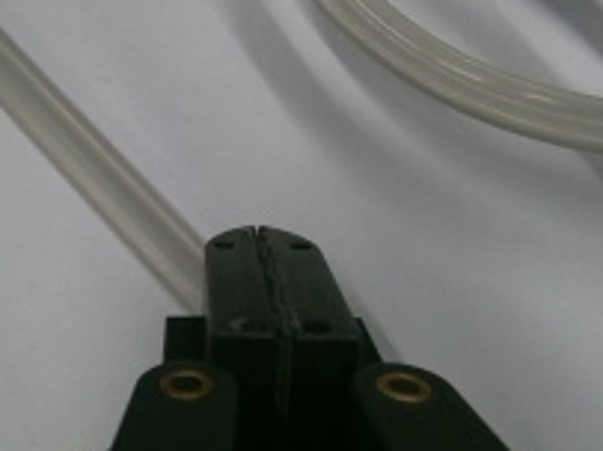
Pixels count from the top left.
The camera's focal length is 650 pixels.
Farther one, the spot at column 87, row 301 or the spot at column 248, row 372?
The spot at column 87, row 301.
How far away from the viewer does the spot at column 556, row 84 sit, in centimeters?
Around 13.7 cm.
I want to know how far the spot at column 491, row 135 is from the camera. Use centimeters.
Around 12.0 cm.
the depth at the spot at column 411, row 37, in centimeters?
Around 12.7 cm.
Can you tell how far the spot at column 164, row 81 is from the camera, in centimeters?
Around 13.7 cm.
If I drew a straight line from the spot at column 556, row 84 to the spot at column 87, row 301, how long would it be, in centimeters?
Around 10.1 cm.
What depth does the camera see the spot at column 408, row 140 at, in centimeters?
Around 13.1 cm.
